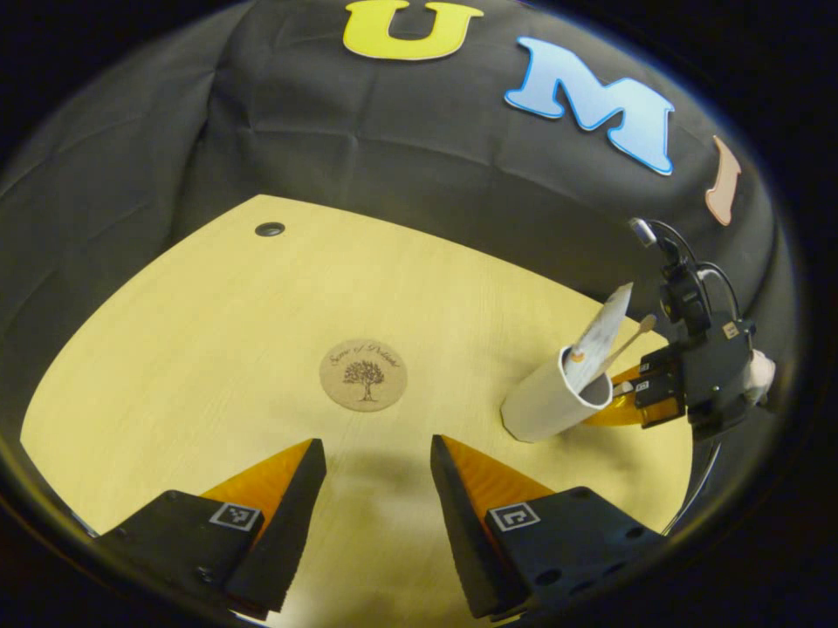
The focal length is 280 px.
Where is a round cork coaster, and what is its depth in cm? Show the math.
Location: (363, 369)
Edges: (319, 375), (406, 375)
Span in the image = 406 - 319 = 87 px
True span ≈ 9.9 cm
Distance = focal length · true span / span in the image = 280 · 9.9 / 87 = 31.9 cm
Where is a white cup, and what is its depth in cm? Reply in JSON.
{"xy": [545, 408], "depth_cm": 22.7}
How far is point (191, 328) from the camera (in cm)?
30.1
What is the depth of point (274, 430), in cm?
24.2
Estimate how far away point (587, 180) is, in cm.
40.2
